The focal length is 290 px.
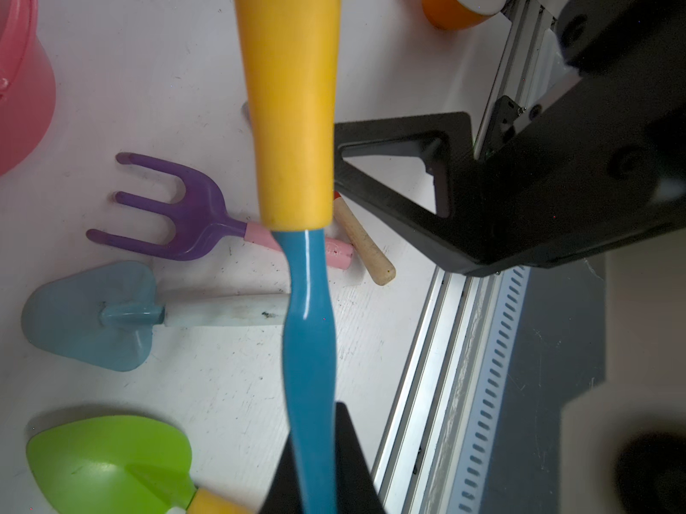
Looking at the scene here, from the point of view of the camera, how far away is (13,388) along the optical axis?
18.5 cm

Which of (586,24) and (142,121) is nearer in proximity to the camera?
(586,24)

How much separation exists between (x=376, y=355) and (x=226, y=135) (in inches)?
9.77

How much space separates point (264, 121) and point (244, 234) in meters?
0.199

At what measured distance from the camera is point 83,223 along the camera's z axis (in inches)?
8.36

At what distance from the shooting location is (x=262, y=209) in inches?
2.52

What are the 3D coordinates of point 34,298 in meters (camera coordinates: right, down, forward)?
(-0.221, 0.028, 0.192)

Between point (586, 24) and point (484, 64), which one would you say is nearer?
point (586, 24)

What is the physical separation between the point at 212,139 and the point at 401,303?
9.59 inches

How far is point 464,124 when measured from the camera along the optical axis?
0.435ft

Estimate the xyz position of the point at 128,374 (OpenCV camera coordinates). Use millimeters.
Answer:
(-165, 84, 212)

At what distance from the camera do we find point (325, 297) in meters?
0.067

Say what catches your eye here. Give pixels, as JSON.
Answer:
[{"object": "blue fork", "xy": [309, 338]}]

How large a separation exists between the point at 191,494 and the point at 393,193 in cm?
25.3

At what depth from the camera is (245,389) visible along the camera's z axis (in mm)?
243

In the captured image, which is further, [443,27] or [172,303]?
[443,27]

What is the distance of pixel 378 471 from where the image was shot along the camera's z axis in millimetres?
279

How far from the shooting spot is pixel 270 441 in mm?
246
